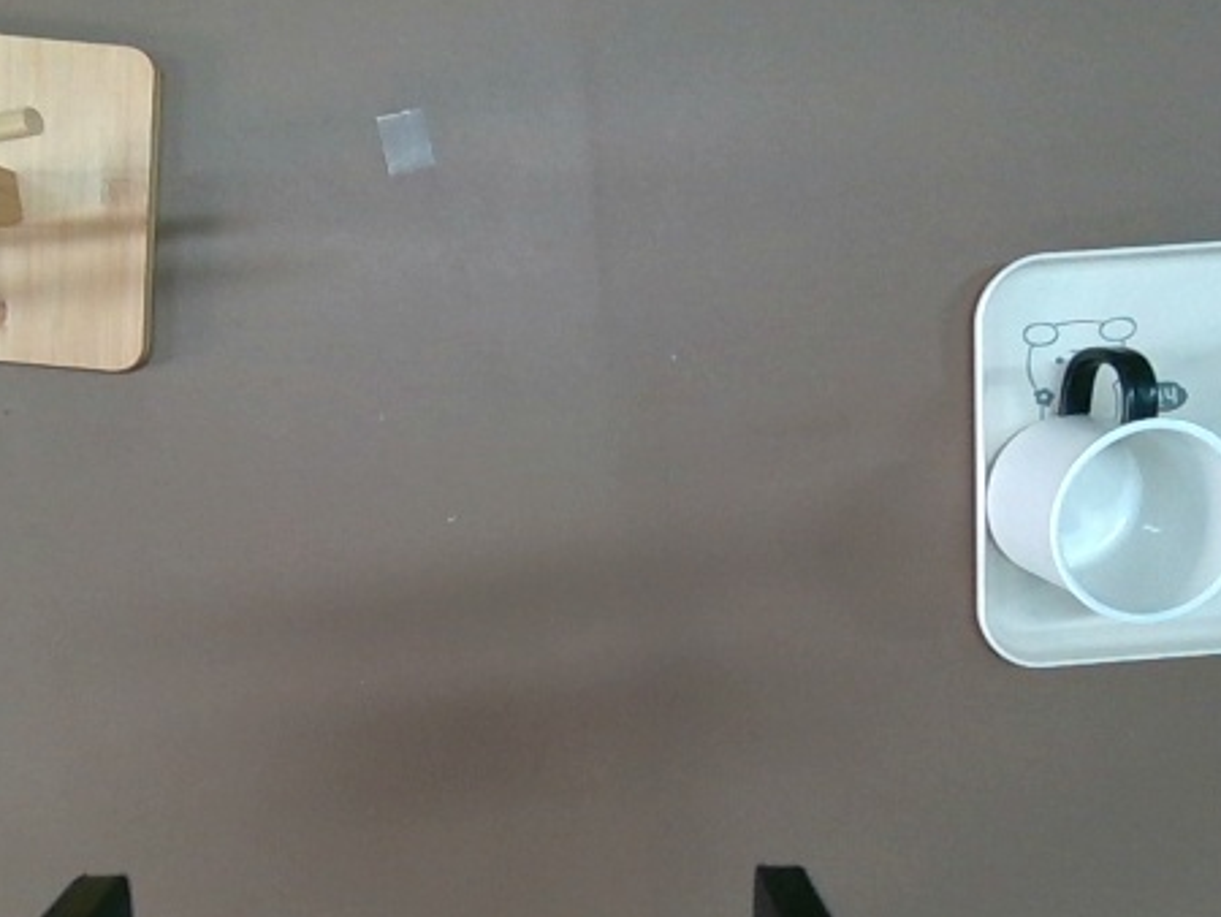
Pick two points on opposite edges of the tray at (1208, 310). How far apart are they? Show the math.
Actual size ≈ 21.8 cm
Edges: (1172, 249), (1180, 655)
Apparent size = √((1180 - 1172)² + (655 - 249)²) = 406 px
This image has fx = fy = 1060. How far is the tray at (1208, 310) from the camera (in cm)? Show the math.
Depth = focal length × actual size / apparent size = 1060 × 21.8 / 406 = 56.9 cm
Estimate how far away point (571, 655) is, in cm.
56.7
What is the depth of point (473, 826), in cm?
58.0
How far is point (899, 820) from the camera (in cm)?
58.3
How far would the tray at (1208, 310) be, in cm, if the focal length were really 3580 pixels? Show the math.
Depth = focal length × actual size / apparent size = 3580 × 21.8 / 406 = 192.2 cm
